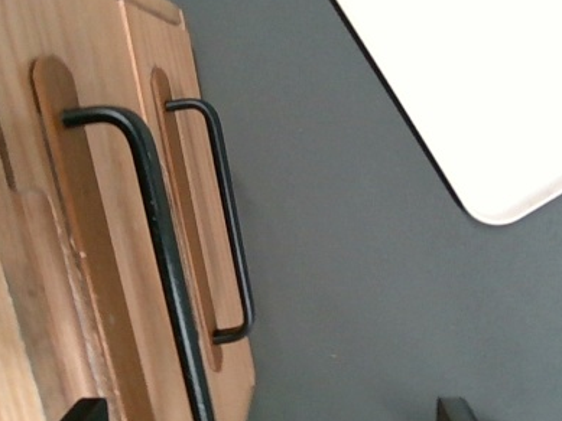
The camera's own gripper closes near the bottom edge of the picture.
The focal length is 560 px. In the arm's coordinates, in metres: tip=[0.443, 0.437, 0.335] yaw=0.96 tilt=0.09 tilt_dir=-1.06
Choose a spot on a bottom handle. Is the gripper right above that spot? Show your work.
Bottom handle: at (231, 219)
Spot straight below the gripper: (306, 197)
Gap right in the image ~ -0.044 m
Gap up in the image ~ 0.009 m, after correcting for the viewing angle (in raw pixels, the point is below the landing spot)
Image right, in the arm's axes = (cos(yaw), sin(yaw)) = (cos(0.96), sin(0.96)) = (0.574, 0.819)
Image up, in the arm's axes = (-sin(yaw), cos(yaw)) = (-0.819, 0.574)
Move = gap right * image right + gap up * image up = -0.044 * (0.574, 0.819) + 0.009 * (-0.819, 0.574) = (-0.033, -0.031) m
Target = tip + move = (0.443, 0.437) + (-0.033, -0.031) = (0.410, 0.406) m
Length of the move = sqrt((-0.033)**2 + (-0.031)**2) = 0.045 m
Lined up (within 0.02 m)? 0.045 >= 0.02, so no
